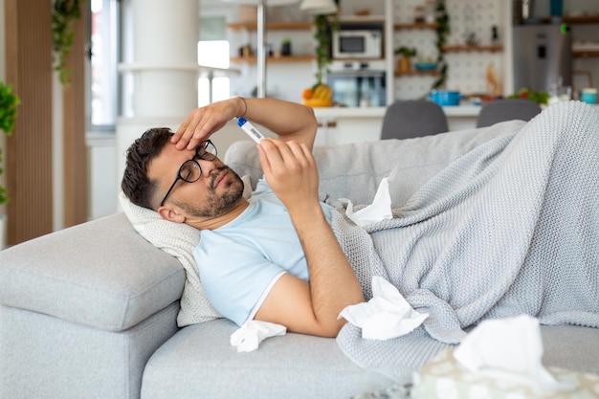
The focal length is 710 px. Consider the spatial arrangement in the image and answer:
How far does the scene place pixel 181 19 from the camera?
13.3 ft

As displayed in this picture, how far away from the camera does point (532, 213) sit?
1.59m

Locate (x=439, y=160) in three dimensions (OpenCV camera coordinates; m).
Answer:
(0.44, -0.12, 2.23)

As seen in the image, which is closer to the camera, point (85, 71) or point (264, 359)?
point (264, 359)

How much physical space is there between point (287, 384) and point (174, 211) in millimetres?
613

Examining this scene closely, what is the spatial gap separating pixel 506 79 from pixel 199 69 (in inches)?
195

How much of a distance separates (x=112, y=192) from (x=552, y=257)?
5.41m

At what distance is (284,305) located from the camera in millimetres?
1522

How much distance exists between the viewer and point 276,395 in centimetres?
134

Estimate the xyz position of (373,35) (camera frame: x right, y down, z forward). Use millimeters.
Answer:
(848, -1872, 8156)

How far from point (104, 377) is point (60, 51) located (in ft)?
15.0

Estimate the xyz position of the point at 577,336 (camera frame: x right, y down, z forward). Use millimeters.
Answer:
(589, 290, 1511)

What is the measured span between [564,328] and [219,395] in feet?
2.54

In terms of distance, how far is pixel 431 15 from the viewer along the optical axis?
322 inches

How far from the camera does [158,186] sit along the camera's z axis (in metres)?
1.76

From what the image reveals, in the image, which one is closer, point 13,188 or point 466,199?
point 466,199

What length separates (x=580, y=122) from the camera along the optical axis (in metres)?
1.68

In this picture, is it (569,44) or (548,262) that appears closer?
(548,262)

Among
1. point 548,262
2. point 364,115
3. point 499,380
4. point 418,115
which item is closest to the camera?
point 499,380

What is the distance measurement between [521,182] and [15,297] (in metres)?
1.14

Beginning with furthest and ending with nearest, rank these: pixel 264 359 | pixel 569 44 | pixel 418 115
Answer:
pixel 569 44
pixel 418 115
pixel 264 359

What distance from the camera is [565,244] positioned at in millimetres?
1662

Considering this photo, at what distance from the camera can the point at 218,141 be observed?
11.6 ft
